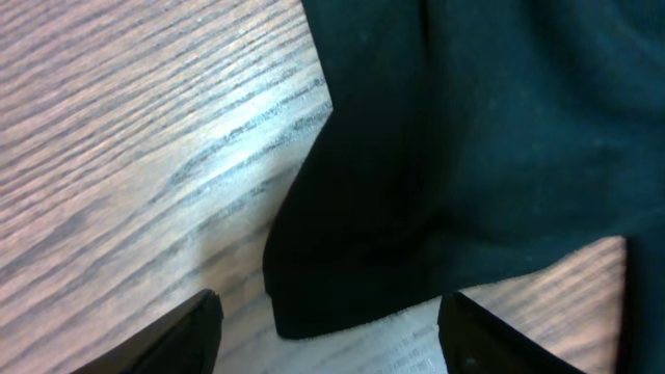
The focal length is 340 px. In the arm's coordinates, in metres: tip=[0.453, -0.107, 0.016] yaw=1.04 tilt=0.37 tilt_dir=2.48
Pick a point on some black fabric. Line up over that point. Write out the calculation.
Black fabric: at (483, 164)
Where the gripper would land: (326, 286)
Gap right in the image ≈ 0.050 m
Gap up in the image ≈ 0.041 m
Image right, in the arm's axes = (cos(yaw), sin(yaw)) = (cos(1.04), sin(1.04)) = (0.506, 0.862)
Image up, in the arm's axes = (-sin(yaw), cos(yaw)) = (-0.862, 0.506)
Move = gap right × image right + gap up × image up = 0.050 × (0.506, 0.862) + 0.041 × (-0.862, 0.506) = (-0.010, 0.064) m
New position = tip + move = (0.453, -0.107) + (-0.010, 0.064) = (0.443, -0.043) m
Length of the move = √((-0.010)² + 0.064²) = 0.065 m
Lined up before the move (within 0.02 m)? 0.065 ≥ 0.02, so no
